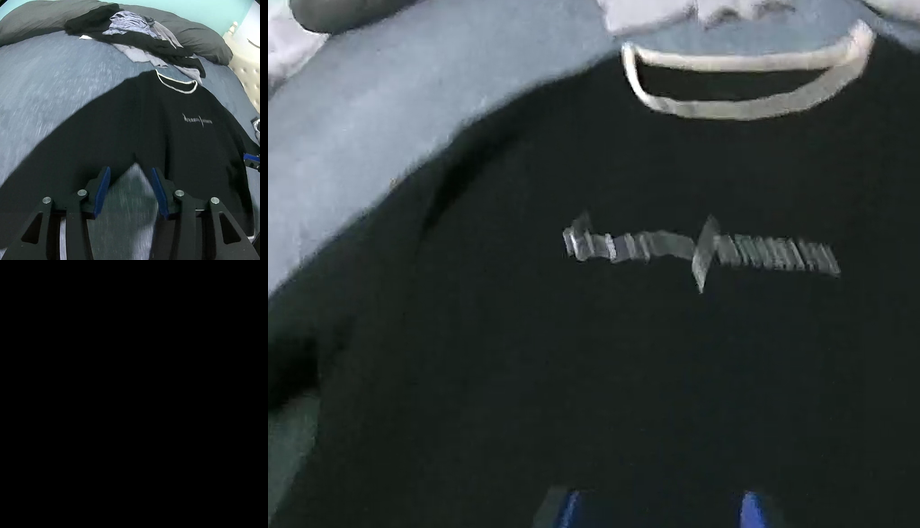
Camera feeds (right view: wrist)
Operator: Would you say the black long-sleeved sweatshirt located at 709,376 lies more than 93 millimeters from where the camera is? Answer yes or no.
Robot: yes
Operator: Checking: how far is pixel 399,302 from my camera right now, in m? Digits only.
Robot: 0.303
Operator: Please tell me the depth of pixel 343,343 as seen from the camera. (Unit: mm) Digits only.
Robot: 304
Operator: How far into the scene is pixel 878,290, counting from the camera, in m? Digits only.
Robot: 0.188
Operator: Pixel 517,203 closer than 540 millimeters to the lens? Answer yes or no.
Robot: yes
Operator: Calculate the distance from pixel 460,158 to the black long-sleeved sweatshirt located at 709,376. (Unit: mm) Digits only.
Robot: 239
